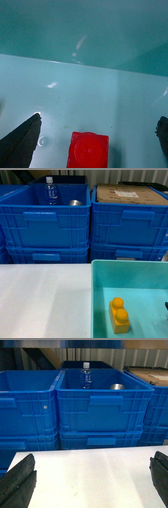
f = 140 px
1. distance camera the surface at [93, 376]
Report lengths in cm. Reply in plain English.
The camera depth at the surface at [93, 376] is 80.6 centimeters.
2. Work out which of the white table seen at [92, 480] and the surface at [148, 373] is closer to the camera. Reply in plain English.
When the white table seen at [92, 480] and the surface at [148, 373] are compared by distance to the camera, the closer is the white table seen at [92, 480].
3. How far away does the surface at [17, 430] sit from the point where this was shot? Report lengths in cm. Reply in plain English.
From the viewpoint of this photo, the surface at [17, 430] is 46.4 centimeters away.
